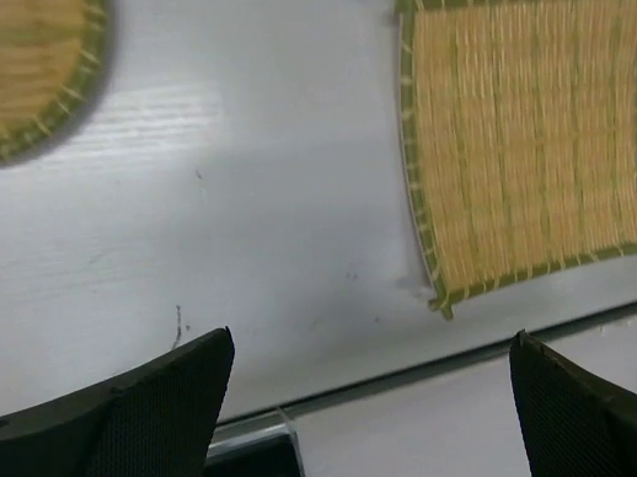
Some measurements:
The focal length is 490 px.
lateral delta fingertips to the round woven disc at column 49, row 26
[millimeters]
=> 168 millimeters to the left
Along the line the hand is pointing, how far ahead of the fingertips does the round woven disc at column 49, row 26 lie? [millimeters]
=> 173 millimeters
